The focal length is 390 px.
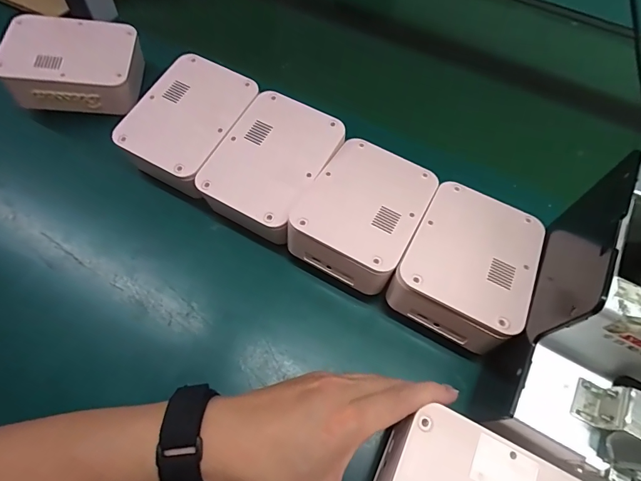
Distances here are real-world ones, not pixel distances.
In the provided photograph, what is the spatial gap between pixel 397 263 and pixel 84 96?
369 millimetres

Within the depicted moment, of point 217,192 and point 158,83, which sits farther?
point 158,83

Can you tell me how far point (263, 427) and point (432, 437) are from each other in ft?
0.355

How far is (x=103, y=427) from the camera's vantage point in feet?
0.808

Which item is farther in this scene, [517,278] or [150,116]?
[150,116]

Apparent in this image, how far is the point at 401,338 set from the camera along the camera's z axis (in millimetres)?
341

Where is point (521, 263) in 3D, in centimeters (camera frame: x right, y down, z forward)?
(16.2, 1.9, 31.1)

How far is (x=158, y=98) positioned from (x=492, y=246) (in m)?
0.342

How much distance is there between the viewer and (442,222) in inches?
12.90

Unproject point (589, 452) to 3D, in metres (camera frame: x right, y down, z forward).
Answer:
(0.159, 0.125, 0.228)

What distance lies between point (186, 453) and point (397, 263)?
19.2 cm

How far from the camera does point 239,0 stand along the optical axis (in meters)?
0.603

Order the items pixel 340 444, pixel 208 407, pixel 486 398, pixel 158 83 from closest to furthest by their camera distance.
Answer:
pixel 340 444 < pixel 208 407 < pixel 486 398 < pixel 158 83

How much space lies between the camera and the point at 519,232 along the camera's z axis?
1.080 feet

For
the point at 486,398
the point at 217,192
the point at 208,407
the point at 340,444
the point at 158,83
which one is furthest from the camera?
the point at 158,83

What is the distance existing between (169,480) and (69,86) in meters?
0.390

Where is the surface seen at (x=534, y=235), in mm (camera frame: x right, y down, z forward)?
(183, -4, 329)

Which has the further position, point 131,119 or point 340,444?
point 131,119

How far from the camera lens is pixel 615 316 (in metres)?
0.200

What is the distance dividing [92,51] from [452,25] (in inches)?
27.36

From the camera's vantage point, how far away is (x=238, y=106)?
37.3 centimetres

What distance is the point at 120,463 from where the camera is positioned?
233mm

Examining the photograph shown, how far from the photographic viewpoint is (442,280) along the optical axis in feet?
0.967
